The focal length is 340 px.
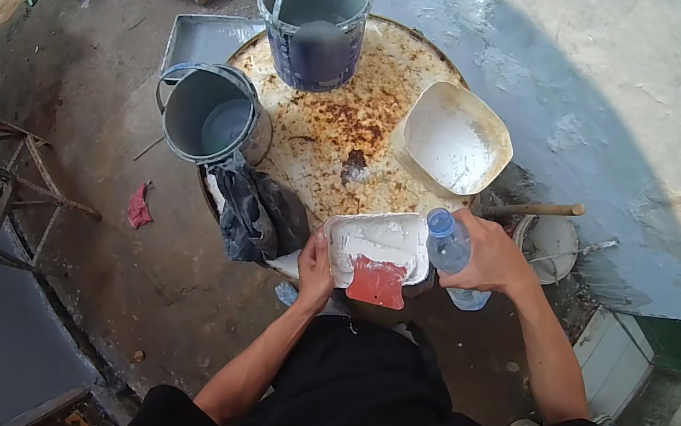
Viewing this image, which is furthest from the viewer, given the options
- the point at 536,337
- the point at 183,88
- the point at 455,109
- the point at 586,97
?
the point at 586,97

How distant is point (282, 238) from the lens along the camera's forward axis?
1.695 feet

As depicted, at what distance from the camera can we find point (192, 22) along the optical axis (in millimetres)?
1031

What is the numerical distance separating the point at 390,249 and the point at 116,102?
1814 millimetres

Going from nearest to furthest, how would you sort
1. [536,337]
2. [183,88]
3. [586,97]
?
[536,337], [183,88], [586,97]

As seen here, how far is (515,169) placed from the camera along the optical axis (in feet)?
4.200

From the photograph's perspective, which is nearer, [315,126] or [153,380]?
[315,126]

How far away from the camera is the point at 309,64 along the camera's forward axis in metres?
0.519

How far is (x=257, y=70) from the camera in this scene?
621mm

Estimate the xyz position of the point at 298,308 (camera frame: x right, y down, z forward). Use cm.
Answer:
(-6.4, 14.4, 49.1)

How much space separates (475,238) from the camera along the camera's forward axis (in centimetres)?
38.3

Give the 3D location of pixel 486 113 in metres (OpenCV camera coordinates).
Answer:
(0.248, -0.166, 0.510)

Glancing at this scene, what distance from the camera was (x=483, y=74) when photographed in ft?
3.159

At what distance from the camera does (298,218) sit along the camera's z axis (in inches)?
21.64

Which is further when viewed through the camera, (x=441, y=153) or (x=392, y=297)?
(x=441, y=153)

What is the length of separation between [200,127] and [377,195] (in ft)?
1.196

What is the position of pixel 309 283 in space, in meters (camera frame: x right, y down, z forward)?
(-0.049, 0.108, 0.506)

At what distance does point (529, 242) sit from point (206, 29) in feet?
5.667

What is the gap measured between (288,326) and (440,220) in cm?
27.1

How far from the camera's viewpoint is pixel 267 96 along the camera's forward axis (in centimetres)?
61.7

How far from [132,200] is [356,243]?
1404mm

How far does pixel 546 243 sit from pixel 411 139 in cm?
116.3

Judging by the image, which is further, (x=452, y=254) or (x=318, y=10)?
(x=318, y=10)
